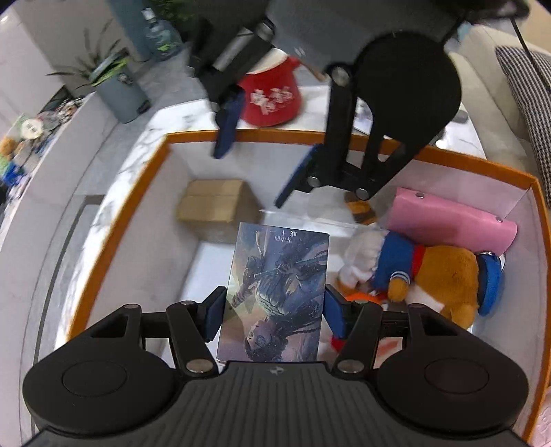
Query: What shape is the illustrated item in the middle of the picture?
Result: It is rectangular, with its face slightly taller than it is wide.
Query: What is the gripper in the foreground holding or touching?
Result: It is holding a dark blue illustrated item, like a small book or box, between its black fingers.
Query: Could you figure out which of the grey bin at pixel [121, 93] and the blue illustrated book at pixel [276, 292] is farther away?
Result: grey bin
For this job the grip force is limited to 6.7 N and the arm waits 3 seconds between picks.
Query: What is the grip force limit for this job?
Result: The grip force is limited to 6.7 N.
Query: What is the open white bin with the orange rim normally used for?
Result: Storing or carrying things
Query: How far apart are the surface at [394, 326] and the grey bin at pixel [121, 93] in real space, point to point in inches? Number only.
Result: 65.7
